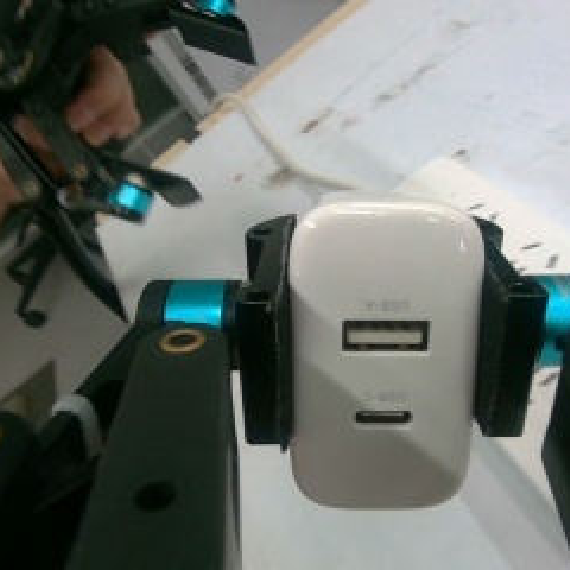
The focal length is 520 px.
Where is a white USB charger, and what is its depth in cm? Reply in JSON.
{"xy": [388, 357], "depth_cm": 9.1}
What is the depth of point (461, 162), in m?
0.342
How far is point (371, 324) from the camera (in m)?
0.089
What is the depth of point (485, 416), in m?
0.092
